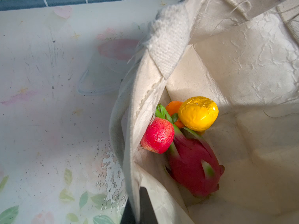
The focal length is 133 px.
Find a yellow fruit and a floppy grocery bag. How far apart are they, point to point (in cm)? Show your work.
Yellow fruit: at (197, 113), depth ≈ 20.7 cm
Floppy grocery bag: at (250, 55), depth ≈ 19.6 cm
Gap across the image ≈ 10.9 cm
Depth gap = 20.7 - 19.6 = 1.1 cm
Straight-line distance = √(gap across the image² + depth gap²) = √(10.9² + 1.1²) = 11.0 cm
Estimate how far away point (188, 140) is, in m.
0.21
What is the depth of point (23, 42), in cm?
34.6
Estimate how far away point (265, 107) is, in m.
0.23
